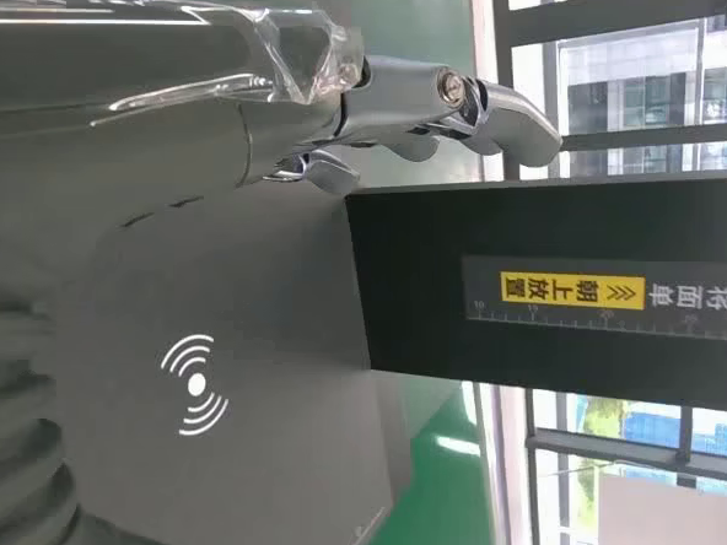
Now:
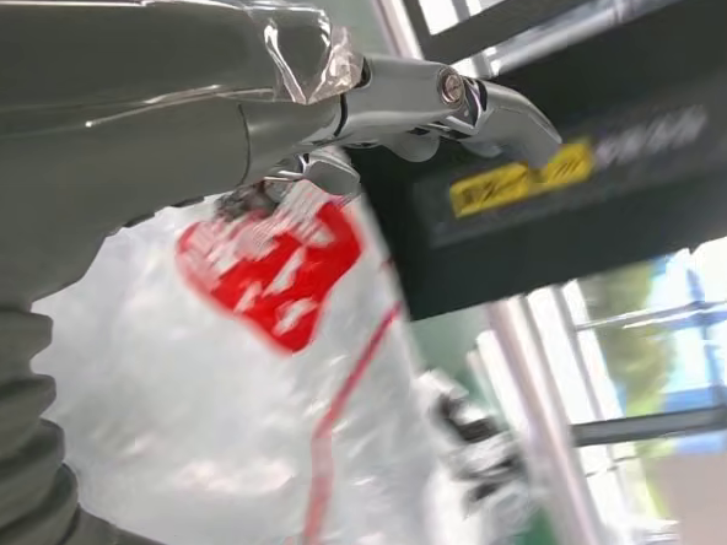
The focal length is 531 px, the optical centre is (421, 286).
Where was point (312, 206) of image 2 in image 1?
hidden
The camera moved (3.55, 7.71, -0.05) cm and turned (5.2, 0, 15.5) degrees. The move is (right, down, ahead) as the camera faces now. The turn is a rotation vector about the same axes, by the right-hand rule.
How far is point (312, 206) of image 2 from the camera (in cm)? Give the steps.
In image 1: hidden, so can't triangulate
Estimated depth ≈ 30.1 cm
